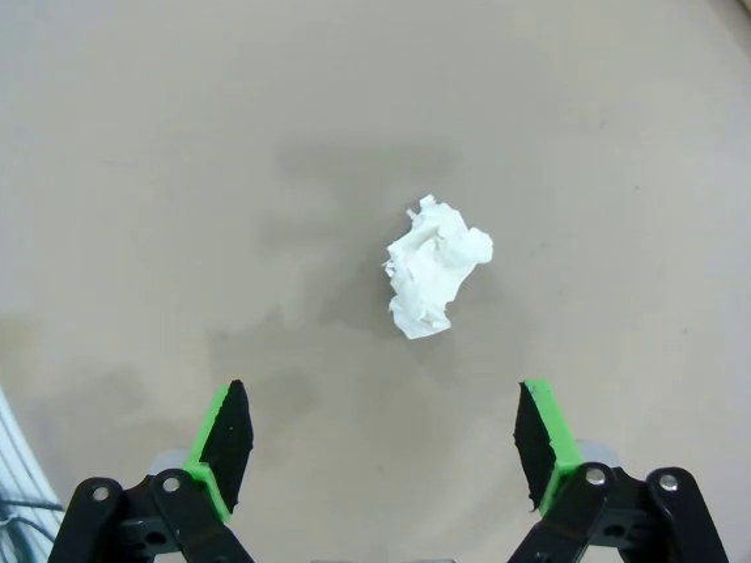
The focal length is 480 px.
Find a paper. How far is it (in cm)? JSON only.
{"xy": [437, 254], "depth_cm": 20.9}
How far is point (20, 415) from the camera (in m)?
0.212
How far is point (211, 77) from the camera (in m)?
0.209
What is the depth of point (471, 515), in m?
0.235
